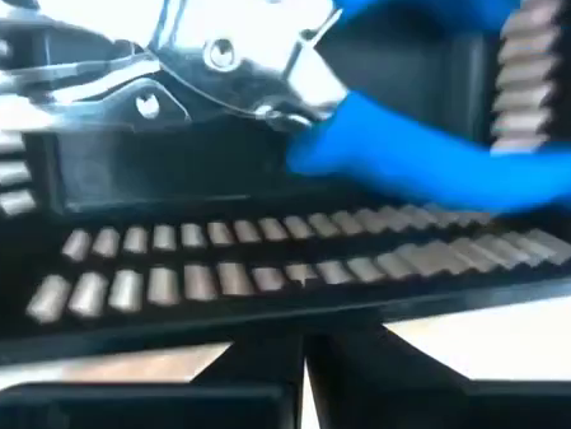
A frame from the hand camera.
What is the distance between the camera and the point at <23, 80>?
Answer: 0.095 m
What's the z-distance of the point at <488, 284> from the camera?
Answer: 0.085 m
I want to know how far the point at <99, 205> is from the camera.
Answer: 0.111 m
Estimate the real-world distance between the point at <488, 284> and the point at <443, 107>.
Answer: 0.066 m
farther from camera: the point at <214, 279> than the point at <162, 225>? Return a boolean.
Answer: false
camera to the point at <443, 107> distance pls
Answer: 0.130 m
